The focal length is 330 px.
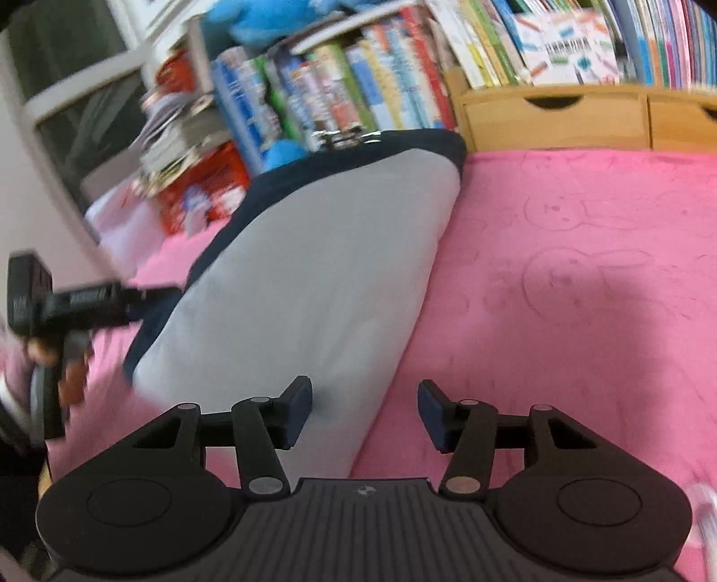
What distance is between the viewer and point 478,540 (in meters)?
0.042

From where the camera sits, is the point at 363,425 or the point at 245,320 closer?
the point at 363,425

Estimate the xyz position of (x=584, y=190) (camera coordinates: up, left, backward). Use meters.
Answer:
(0.113, -0.205, -0.253)

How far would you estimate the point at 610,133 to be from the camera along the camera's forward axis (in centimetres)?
27.1

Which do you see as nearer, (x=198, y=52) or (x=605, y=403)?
(x=605, y=403)

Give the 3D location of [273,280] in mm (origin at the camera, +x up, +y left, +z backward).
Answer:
(20, 60, -215)

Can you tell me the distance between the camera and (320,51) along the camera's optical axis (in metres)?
0.374

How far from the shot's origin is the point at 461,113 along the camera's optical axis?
1.158ft

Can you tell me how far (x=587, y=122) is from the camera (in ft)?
0.916

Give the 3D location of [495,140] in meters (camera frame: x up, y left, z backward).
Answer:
(0.206, -0.158, -0.350)

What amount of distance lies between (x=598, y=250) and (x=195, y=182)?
66.6 centimetres

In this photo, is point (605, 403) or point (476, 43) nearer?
point (605, 403)

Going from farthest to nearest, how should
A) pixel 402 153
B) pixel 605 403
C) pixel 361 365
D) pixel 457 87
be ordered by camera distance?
pixel 457 87
pixel 402 153
pixel 361 365
pixel 605 403

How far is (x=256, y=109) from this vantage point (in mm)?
443

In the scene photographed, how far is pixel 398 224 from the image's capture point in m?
0.233

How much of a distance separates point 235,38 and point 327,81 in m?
0.189

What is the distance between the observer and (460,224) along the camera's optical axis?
280 mm

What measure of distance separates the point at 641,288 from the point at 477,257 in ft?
0.406

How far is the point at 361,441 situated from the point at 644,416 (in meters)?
0.141

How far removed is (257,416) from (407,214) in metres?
0.193

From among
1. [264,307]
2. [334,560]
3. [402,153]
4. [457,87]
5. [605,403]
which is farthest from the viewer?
[457,87]

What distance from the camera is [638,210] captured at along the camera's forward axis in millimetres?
206

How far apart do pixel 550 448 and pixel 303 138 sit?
1.741 ft
